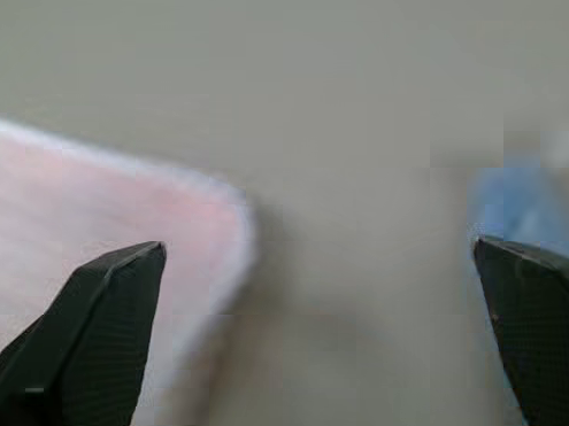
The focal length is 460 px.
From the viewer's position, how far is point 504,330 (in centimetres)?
8.9

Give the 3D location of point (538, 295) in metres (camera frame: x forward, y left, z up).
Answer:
(0.077, -0.043, -0.014)

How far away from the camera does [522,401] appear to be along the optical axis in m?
0.08

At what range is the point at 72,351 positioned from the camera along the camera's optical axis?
6.0cm

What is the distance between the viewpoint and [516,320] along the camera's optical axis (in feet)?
0.28

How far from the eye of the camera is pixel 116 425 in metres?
0.07

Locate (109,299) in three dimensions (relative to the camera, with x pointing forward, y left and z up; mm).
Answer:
(70, 27, -14)

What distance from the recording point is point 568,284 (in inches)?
2.80

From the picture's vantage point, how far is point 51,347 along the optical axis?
6.0cm

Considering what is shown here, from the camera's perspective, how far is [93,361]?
0.210ft

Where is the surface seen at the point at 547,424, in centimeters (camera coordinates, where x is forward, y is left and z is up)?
(7.4, -4.3, -3.5)

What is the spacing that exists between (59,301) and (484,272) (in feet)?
0.27

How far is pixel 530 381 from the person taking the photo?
80 mm
